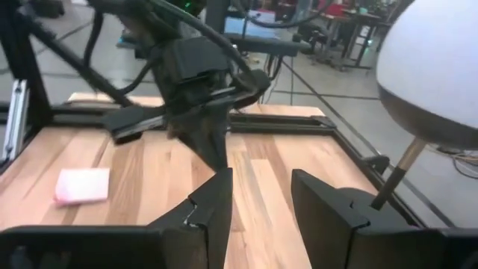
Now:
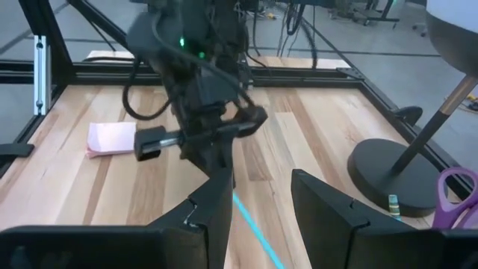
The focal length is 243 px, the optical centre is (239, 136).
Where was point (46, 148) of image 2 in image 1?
[8, 197]
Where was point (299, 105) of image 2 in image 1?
[275, 152]
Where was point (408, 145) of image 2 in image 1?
[377, 193]
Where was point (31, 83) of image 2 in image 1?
[4, 126]
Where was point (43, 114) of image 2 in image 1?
[11, 159]
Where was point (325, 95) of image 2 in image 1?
[300, 142]
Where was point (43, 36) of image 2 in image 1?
[23, 80]
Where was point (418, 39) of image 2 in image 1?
hidden
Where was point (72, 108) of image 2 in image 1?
[44, 153]
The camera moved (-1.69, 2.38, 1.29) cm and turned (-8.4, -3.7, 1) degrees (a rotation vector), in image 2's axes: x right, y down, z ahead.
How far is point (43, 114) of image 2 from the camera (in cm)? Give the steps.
In image 1: (11, 159)
Lens distortion: small
Corrected for the turn = (11, 159) rotated by (8.4, 3.7, -1) degrees = (40, 127)
Parallax in y = 127 - 114 = 13 px
Pixels from centre = 127 - 136 = -9 px
Depth = (focal length · move down - pixels from centre · move ahead) / parallax = (243 · 2.38 - (-9) · 1.29) / 13 = (578.34 - (-11.61)) / 13 = 589.95 / 13 = 45.4 cm
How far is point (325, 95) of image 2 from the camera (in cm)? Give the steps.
In image 1: (300, 142)
Lens distortion: small
Corrected for the turn = (300, 142) rotated by (8.4, 3.7, -1) degrees = (317, 105)
Parallax in y = 105 - 95 = 10 px
Pixels from centre = 105 - 136 = -31 px
Depth = (focal length · move down - pixels from centre · move ahead) / parallax = (243 · 2.38 - (-31) · 1.29) / 10 = (578.34 - (-39.99)) / 10 = 618.33 / 10 = 61.8 cm
